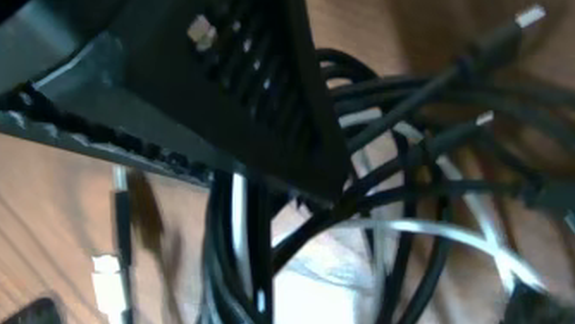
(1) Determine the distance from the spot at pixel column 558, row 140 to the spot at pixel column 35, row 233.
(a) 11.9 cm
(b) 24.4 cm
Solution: b
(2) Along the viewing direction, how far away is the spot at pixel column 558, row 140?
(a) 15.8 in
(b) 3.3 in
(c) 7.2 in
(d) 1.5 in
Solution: c
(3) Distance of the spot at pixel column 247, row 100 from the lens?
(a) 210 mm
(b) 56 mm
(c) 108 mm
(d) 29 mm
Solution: c
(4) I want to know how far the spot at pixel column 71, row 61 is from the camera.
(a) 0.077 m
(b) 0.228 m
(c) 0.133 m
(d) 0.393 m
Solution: a
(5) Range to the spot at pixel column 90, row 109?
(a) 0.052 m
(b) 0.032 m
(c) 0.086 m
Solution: c
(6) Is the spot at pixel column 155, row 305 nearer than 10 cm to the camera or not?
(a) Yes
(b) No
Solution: b
